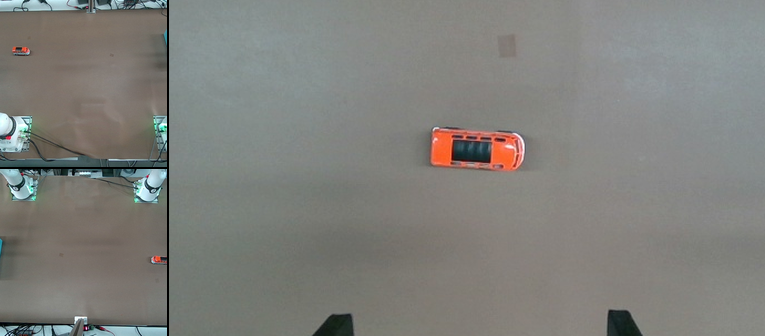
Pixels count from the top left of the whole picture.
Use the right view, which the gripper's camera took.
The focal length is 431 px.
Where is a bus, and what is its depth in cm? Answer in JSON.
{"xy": [475, 150], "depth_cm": 54.8}
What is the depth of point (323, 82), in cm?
58.5
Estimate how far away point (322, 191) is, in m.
0.60
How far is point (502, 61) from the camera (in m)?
0.59
